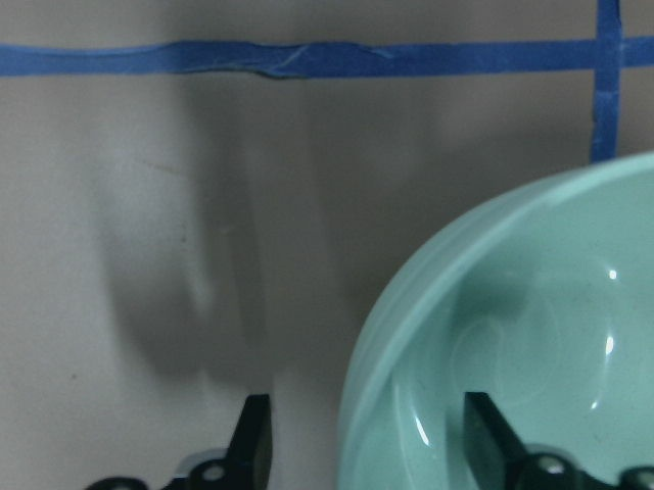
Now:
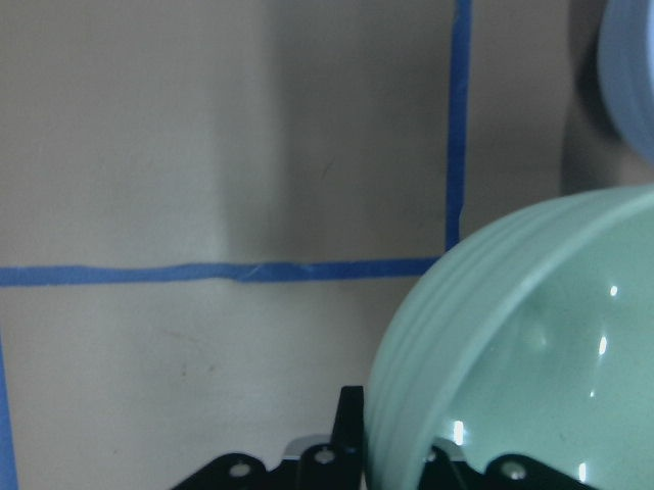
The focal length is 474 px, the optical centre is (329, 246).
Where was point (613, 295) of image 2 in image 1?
out of view
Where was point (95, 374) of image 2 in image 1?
[29, 242]
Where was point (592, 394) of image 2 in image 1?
out of view
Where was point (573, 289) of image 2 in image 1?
out of view
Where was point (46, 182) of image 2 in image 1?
out of view
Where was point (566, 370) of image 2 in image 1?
out of view
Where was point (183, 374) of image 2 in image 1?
[181, 240]
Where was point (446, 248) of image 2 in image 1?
[598, 25]
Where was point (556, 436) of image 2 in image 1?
out of view
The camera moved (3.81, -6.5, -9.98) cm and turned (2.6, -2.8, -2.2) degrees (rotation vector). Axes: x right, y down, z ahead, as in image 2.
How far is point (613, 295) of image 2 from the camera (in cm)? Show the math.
Match in image 1: out of view, so can't triangulate
Estimated depth ≈ 16.3 cm
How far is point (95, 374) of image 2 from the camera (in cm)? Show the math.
Match in image 1: (29, 242)
Lens distortion: small
Without the rotation = (29, 242) rotated by (-2.6, 2.8, 2.2) degrees = (60, 253)
Parallax in y = 253 − 374 = -121 px
Pixels from centre = 253 − 246 = 7 px
Depth = (focal length × move down − pixels from centre × move ahead) ÷ parallax = (474 × (-6.5) − 7 × (-9.98)) ÷ (-121) = (-3081 − (-69.86)) ÷ (-121) = -3011.14 ÷ (-121) = 24.9 cm
